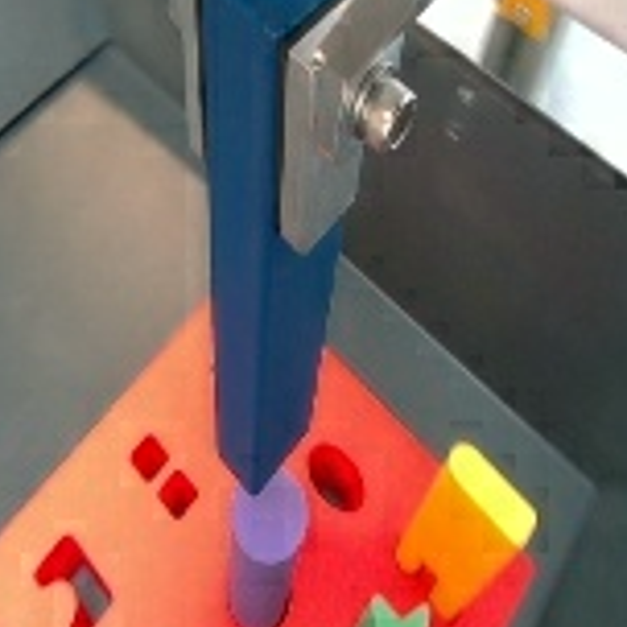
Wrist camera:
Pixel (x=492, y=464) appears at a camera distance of 18 inches.
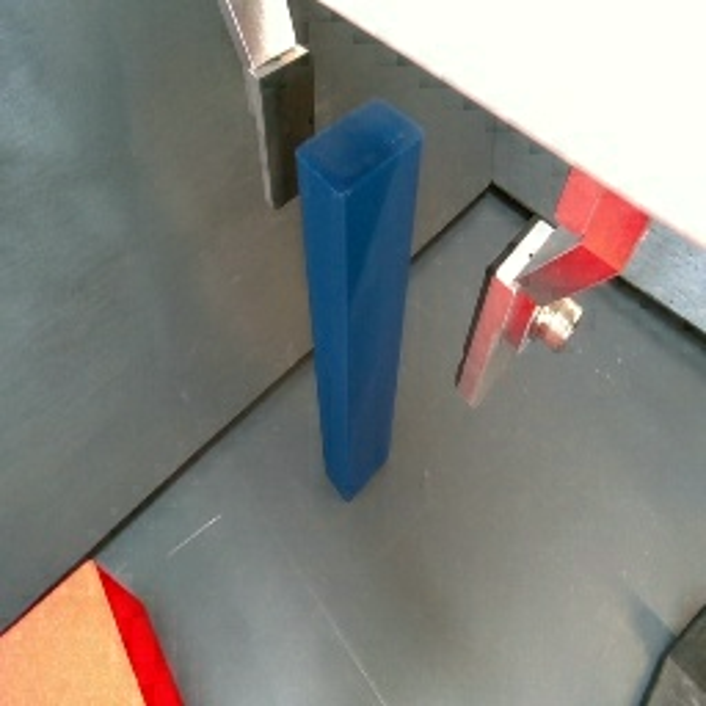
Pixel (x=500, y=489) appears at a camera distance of 9 inches.
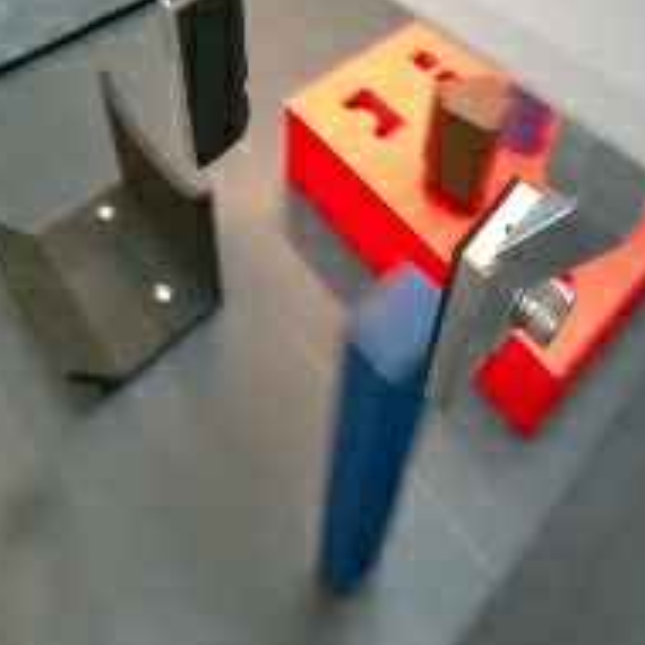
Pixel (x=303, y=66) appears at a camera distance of 19 inches.
